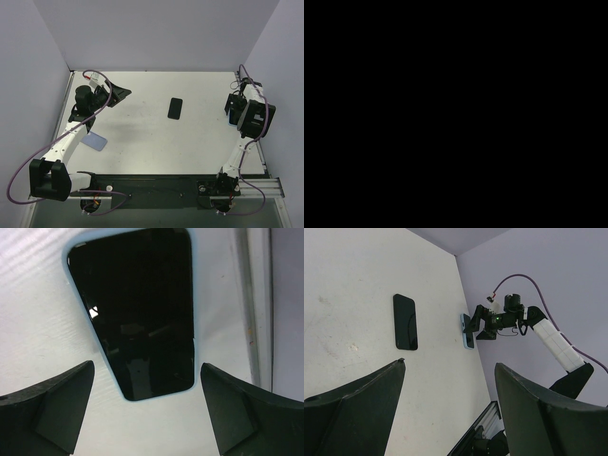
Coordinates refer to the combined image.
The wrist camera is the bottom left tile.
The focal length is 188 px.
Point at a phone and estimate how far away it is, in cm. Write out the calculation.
Location: (138, 318)
Opposite edges: (92, 324), (192, 304)
Span in pixels = sqrt((192 - 92)^2 + (324 - 304)^2) = 102 px
True span ≈ 7.0 cm
Distance = focal length * true span / span in pixels = 188 * 7.0 / 102 = 12.9 cm
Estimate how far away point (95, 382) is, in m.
0.177
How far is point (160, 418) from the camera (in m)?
0.239
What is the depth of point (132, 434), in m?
0.256
